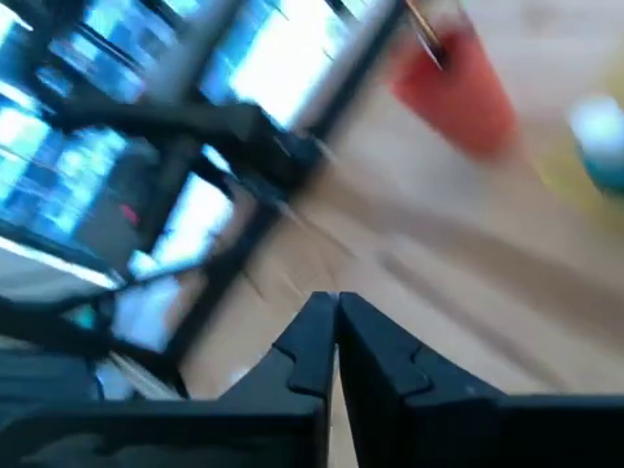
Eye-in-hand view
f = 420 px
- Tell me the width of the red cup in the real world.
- 7.4 centimetres
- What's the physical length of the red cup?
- 11.1 centimetres
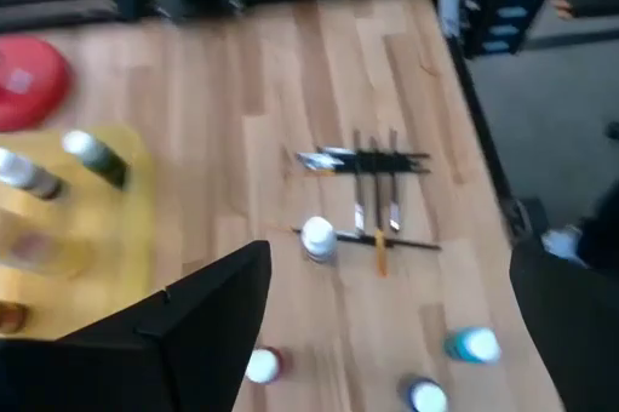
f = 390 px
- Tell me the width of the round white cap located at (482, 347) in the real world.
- 2.6 centimetres
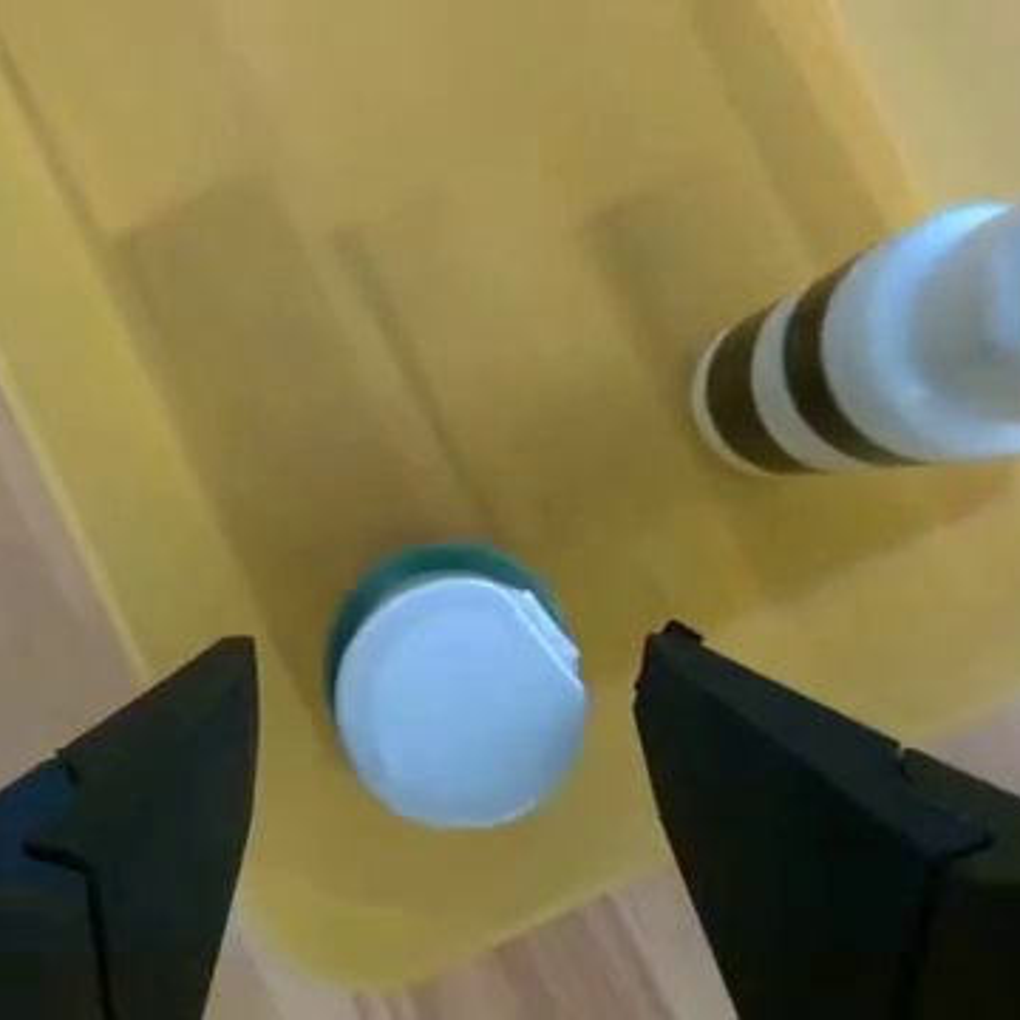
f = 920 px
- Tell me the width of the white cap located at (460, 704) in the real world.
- 2.7 centimetres
